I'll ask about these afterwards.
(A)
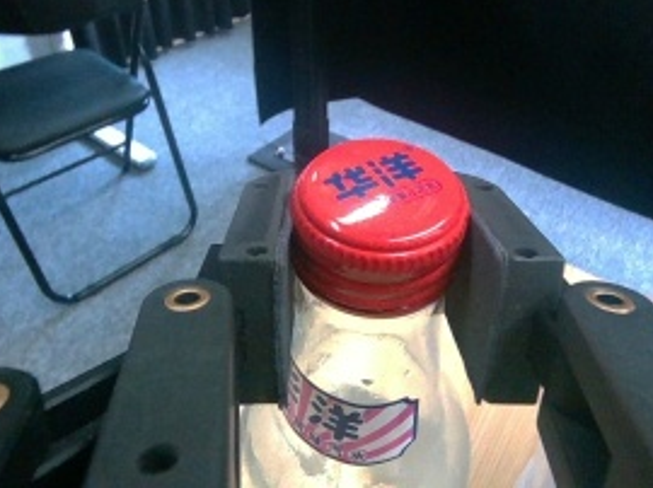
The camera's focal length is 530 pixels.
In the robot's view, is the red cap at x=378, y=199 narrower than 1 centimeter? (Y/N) N
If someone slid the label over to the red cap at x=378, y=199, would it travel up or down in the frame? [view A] Up
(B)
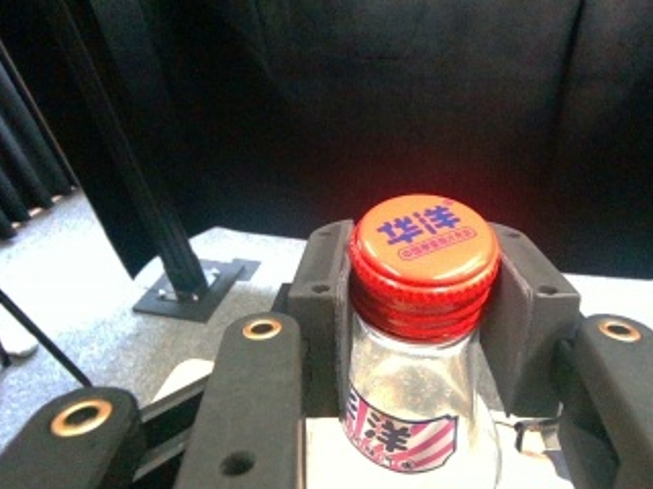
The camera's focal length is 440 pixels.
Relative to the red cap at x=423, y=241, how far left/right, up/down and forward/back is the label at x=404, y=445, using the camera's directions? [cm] Left by 0.3 centimeters; down by 4.4 centimeters; forward by 0.5 centimeters
